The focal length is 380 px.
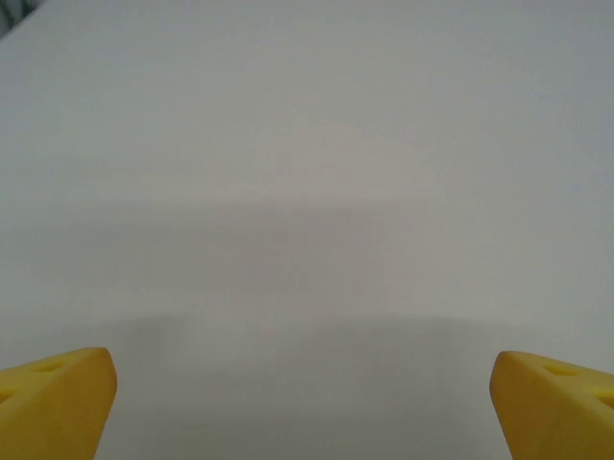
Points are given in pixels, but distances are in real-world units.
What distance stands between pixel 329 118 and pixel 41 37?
0.927 feet

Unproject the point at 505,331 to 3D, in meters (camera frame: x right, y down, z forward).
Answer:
(0.083, 0.041, 0.153)

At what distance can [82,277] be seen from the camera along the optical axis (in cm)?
17.1

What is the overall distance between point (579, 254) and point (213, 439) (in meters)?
0.181

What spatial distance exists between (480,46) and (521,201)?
0.186 meters

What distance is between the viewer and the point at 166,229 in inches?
7.44

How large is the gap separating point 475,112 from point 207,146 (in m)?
0.179

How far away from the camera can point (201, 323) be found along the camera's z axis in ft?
0.512

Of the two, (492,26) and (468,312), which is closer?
(468,312)

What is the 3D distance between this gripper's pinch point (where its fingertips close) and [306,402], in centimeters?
5.1

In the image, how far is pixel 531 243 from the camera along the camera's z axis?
0.597 ft

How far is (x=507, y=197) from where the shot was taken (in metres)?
0.202

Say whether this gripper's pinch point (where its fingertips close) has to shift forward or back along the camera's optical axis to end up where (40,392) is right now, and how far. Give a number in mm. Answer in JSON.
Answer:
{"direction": "back", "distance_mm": 24}

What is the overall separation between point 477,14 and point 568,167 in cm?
22.4

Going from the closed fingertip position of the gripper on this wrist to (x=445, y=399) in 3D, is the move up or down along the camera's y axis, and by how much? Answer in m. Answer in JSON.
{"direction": "down", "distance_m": 0.027}

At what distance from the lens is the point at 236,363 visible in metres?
0.145

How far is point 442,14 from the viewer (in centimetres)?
36.1

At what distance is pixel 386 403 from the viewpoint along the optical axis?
135mm

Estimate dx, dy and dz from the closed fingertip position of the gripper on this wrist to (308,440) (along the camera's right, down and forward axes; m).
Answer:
(0.000, 0.037, 0.035)

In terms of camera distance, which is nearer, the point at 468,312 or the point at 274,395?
the point at 274,395

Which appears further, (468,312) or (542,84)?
(542,84)

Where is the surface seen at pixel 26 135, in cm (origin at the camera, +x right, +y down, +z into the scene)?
(-17.9, -6.1, 24.1)

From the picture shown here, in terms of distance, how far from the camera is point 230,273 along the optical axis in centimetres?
17.2

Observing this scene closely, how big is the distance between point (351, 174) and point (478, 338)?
0.353 ft

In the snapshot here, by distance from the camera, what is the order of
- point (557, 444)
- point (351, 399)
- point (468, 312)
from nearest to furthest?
point (557, 444), point (351, 399), point (468, 312)

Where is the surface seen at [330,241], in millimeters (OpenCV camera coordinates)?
(13, 6, 183)

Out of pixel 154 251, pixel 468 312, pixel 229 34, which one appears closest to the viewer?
pixel 468 312
